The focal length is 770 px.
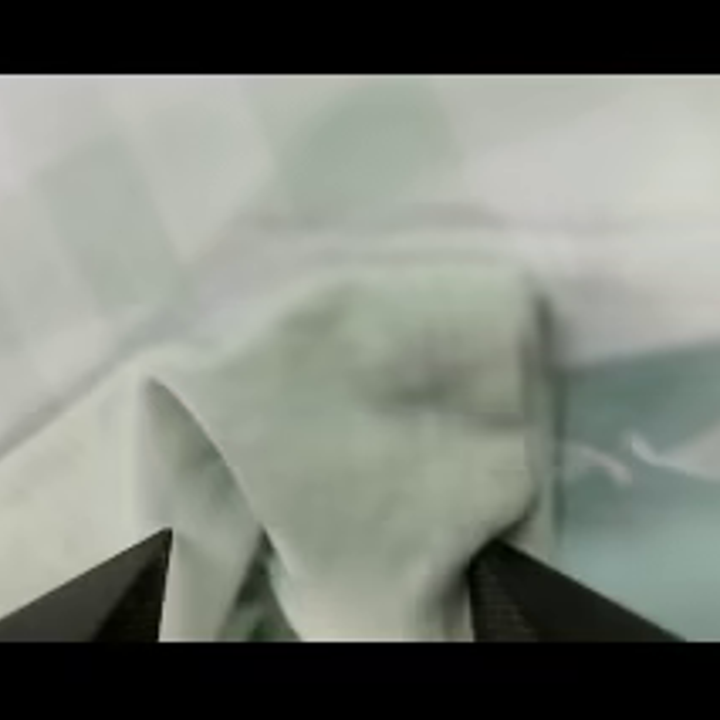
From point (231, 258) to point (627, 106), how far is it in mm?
99

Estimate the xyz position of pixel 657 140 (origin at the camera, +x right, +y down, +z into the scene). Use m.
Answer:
(0.050, -0.037, 0.137)

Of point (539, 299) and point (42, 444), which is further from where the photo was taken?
point (42, 444)

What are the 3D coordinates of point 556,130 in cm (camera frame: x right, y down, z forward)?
(3.5, -4.1, 14.5)

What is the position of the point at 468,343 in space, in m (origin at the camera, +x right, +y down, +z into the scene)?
(0.023, -0.004, 0.167)

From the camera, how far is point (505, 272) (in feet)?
0.53

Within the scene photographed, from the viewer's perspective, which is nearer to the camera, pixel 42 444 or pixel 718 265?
pixel 718 265

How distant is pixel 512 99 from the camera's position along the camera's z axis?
0.15 meters

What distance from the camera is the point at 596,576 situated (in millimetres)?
174

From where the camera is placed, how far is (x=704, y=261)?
0.14 metres

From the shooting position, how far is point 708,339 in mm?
144

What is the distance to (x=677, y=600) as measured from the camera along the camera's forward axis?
166mm

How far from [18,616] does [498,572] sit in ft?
0.32

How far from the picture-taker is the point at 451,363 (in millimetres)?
170

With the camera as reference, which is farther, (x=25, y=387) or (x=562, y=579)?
(x=25, y=387)

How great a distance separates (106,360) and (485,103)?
145 millimetres

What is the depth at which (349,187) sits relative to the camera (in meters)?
0.17

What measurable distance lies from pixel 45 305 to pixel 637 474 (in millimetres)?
184

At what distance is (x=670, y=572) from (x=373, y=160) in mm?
107

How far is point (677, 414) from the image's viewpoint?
15.2cm

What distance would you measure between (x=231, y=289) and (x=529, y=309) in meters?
0.08
